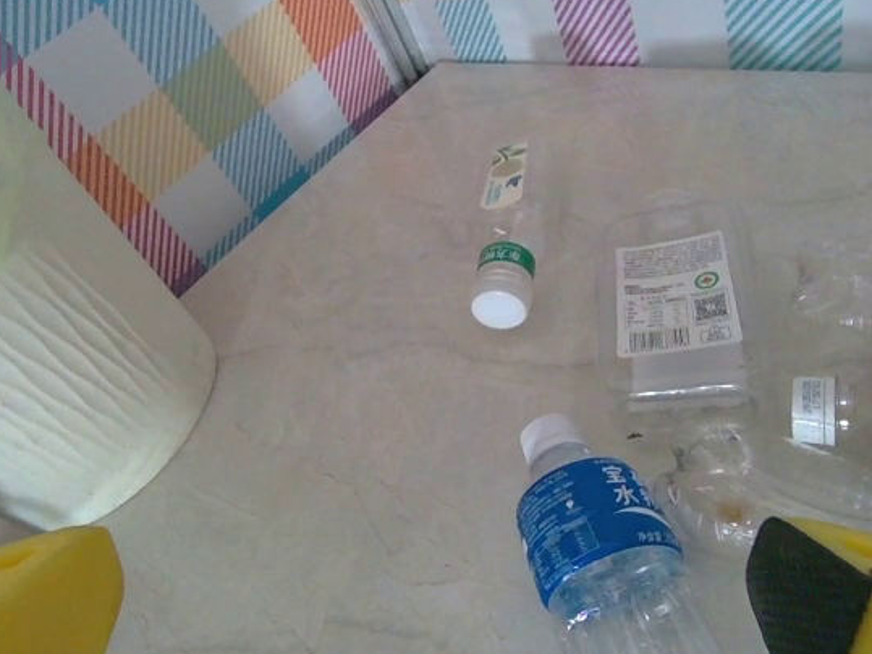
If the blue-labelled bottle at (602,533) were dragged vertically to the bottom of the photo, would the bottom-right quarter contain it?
yes
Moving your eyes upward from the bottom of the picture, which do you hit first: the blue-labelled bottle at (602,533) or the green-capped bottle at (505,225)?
the blue-labelled bottle
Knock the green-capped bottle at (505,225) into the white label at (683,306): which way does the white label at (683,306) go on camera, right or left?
right
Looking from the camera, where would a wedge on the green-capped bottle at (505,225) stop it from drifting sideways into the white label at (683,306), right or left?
right
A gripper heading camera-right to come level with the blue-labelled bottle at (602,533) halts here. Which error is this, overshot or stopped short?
stopped short
